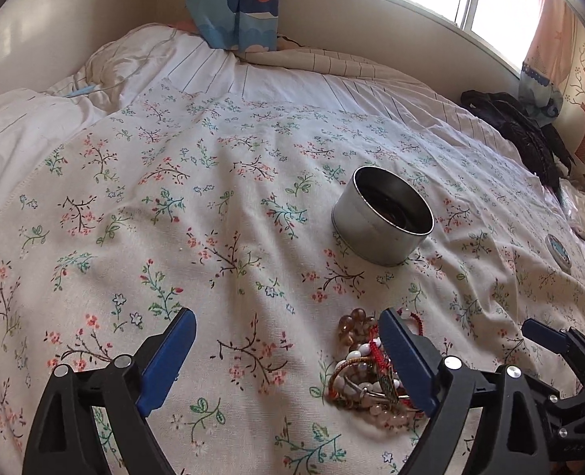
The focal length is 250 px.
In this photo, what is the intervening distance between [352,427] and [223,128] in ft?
1.36

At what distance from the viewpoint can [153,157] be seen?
27.3cm

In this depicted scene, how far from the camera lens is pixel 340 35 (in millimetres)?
749

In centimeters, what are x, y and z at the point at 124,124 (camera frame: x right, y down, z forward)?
(-25.0, -17.3, 28.1)

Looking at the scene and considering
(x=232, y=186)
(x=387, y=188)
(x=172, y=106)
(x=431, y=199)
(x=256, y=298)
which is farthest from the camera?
(x=172, y=106)

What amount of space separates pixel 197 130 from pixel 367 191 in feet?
0.80

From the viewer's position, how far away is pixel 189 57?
488mm

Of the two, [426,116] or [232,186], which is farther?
[426,116]

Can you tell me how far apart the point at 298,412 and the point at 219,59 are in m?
0.80

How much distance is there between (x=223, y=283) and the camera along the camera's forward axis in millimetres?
189

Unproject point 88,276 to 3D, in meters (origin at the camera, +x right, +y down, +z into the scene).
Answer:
(-0.145, 0.027, 0.129)

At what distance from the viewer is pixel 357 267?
219 mm

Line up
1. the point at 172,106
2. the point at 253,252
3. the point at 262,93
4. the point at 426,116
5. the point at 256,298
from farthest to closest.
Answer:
the point at 426,116
the point at 262,93
the point at 172,106
the point at 253,252
the point at 256,298

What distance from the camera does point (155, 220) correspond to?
199 millimetres

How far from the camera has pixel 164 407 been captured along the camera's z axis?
109mm

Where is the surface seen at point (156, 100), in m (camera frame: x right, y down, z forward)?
(-0.265, -0.276, 0.381)

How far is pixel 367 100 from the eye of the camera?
1.948ft

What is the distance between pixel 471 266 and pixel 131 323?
13.50 inches

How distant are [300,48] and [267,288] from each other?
37.33 inches

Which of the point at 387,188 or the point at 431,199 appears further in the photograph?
the point at 431,199

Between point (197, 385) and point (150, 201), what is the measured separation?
16.4 cm

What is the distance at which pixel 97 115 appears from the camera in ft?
0.91

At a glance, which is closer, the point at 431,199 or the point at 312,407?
the point at 312,407
